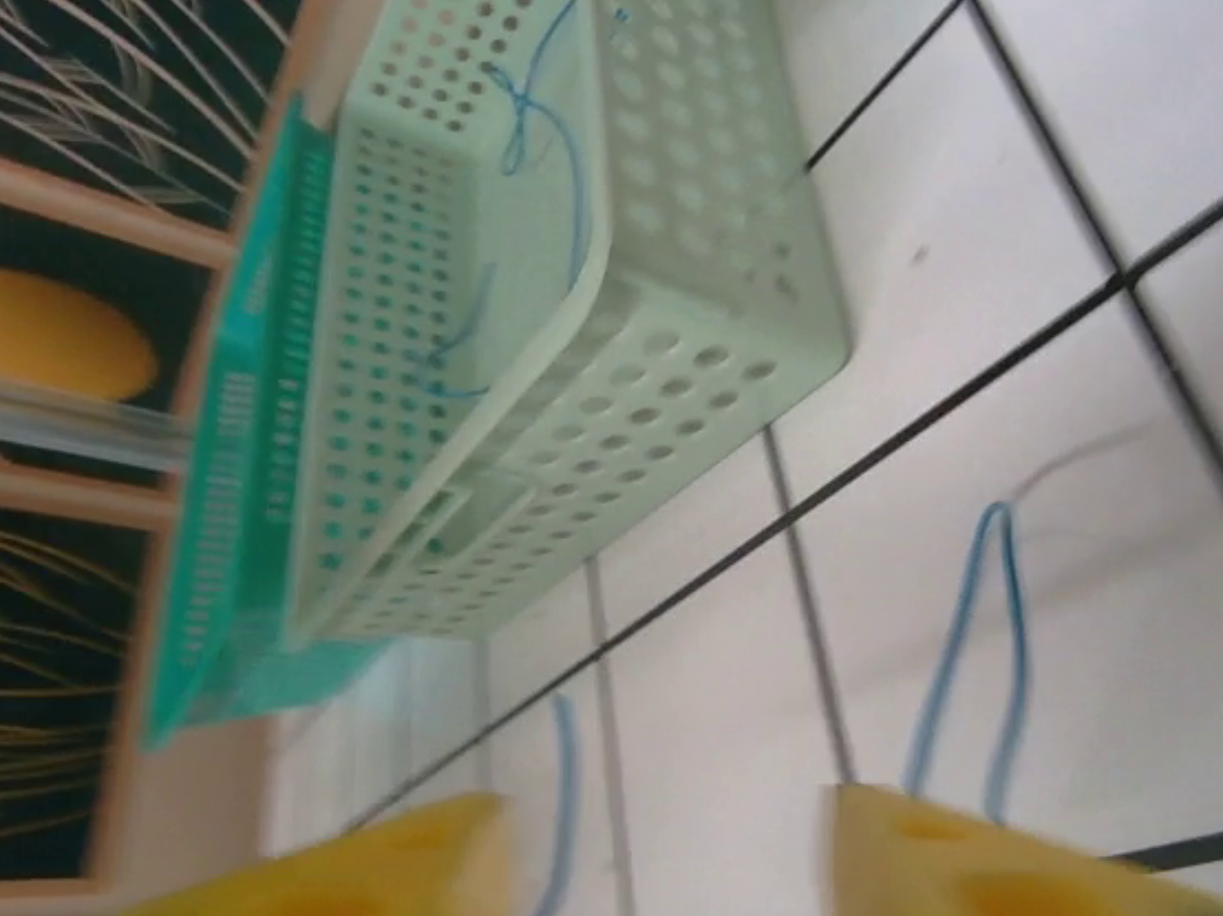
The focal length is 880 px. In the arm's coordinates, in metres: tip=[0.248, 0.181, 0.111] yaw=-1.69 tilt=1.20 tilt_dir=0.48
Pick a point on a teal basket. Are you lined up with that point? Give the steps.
Teal basket: pixel (224, 667)
Spot straight below the gripper: (1163, 847)
Error right in the picture ≈ -0.382 m
Error up in the picture ≈ 0.097 m
Picture right, in the arm's axes = (cos(yaw), sin(yaw)) = (cos(-1.69), sin(-1.69)) = (-0.119, -0.993)
Picture up, in the arm's axes = (-sin(yaw), cos(yaw)) = (0.993, -0.119)
Move = error right × picture right + error up × picture up = -0.382 × (-0.119, -0.993) + 0.097 × (0.993, -0.119) = (0.142, 0.368) m
Goal = tip + move = (0.248, 0.181) + (0.142, 0.368) = (0.390, 0.549) m
Distance to move = √(0.142² + 0.368²) = 0.394 m
Lined up (within 0.02 m)? 0.394 ≥ 0.02, so no
